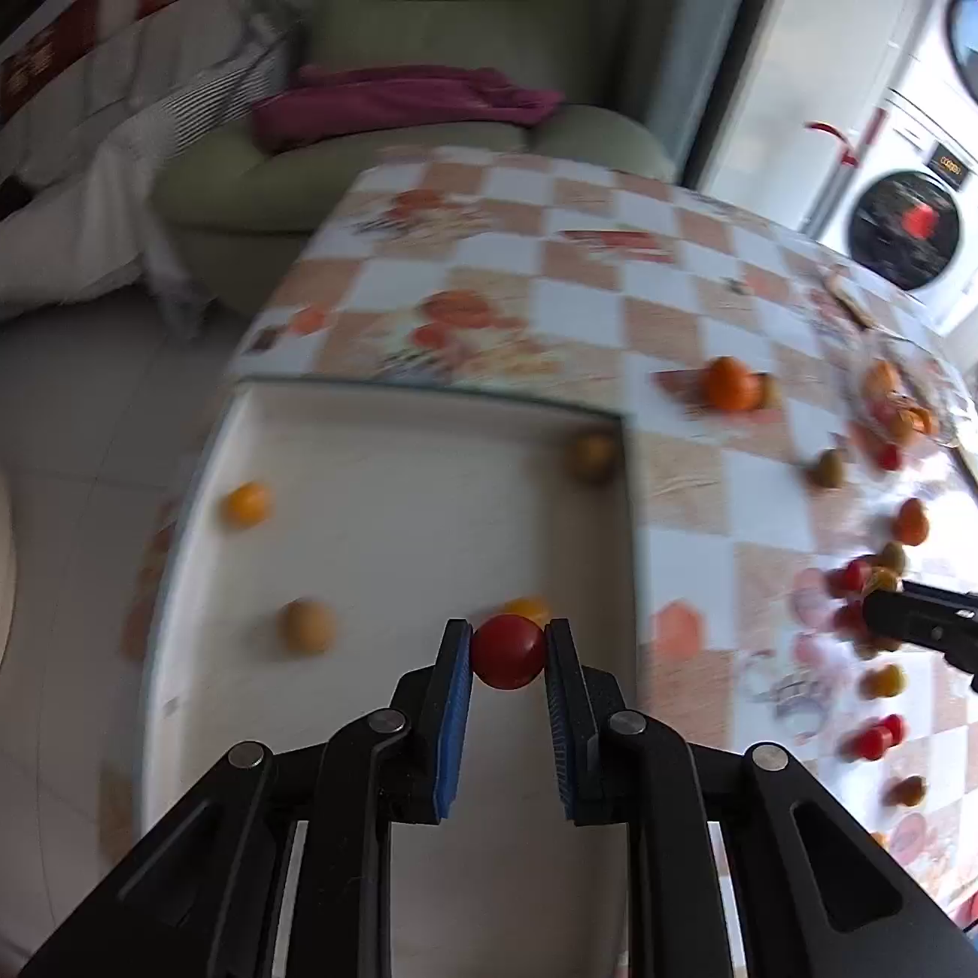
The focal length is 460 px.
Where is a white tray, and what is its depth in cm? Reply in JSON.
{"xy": [419, 507], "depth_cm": 22.8}
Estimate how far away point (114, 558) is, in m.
0.720
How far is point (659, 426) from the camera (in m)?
0.272
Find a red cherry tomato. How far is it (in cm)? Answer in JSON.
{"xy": [506, 646], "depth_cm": 11.4}
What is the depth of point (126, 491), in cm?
78.3
